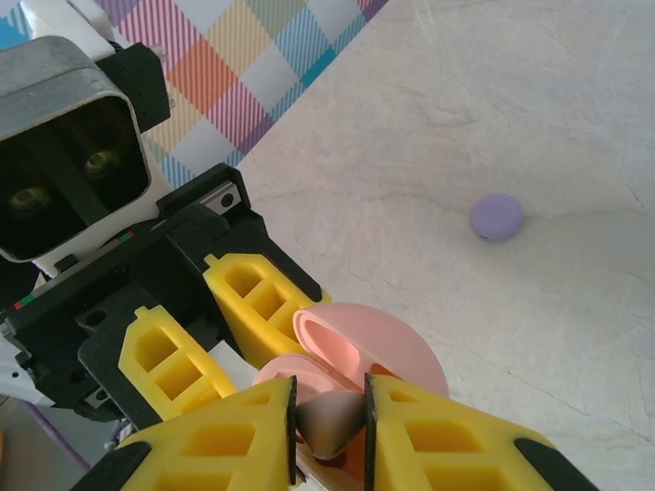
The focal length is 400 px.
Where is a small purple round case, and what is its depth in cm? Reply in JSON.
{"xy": [497, 217], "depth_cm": 38.9}
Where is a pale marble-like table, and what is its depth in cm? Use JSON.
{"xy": [532, 92], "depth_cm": 46.1}
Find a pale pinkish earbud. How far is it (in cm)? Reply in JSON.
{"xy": [334, 430], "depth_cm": 8.4}
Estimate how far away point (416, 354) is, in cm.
10.3
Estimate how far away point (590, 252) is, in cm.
35.2
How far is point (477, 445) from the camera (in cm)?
6.2
